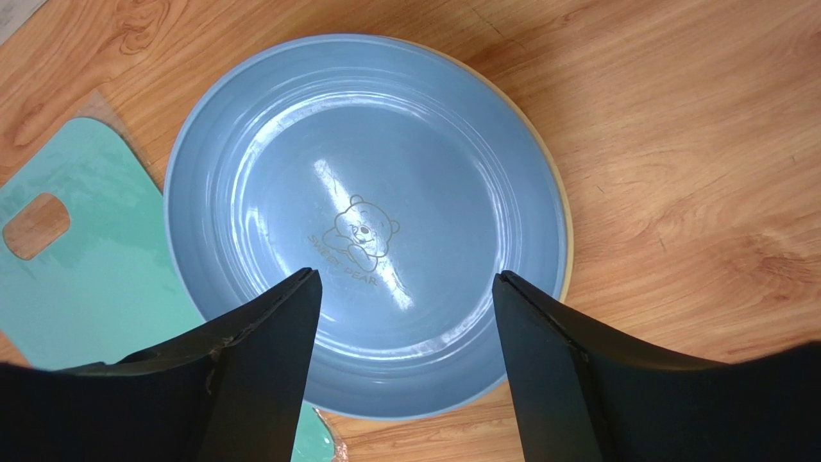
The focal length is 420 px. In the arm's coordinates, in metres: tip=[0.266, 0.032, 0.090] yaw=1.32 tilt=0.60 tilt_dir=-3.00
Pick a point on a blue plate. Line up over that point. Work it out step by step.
Blue plate: pixel (385, 144)
Where the gripper would land: (438, 222)
Gap right in the image ≈ -0.026 m
Gap up in the image ≈ 0.039 m
Image right, in the arm's axes = (cos(yaw), sin(yaw)) = (cos(1.32), sin(1.32)) = (0.248, 0.969)
Image up, in the arm's axes = (-sin(yaw), cos(yaw)) = (-0.969, 0.248)
Move = gap right × image right + gap up × image up = -0.026 × (0.248, 0.969) + 0.039 × (-0.969, 0.248) = (-0.044, -0.016) m
Target = tip + move = (0.266, 0.032) + (-0.044, -0.016) = (0.222, 0.016) m
Length of the move = √((-0.044)² + (-0.016)²) = 0.047 m
Lined up to begin with (within 0.02 m)? 0.047 ≥ 0.02, so no
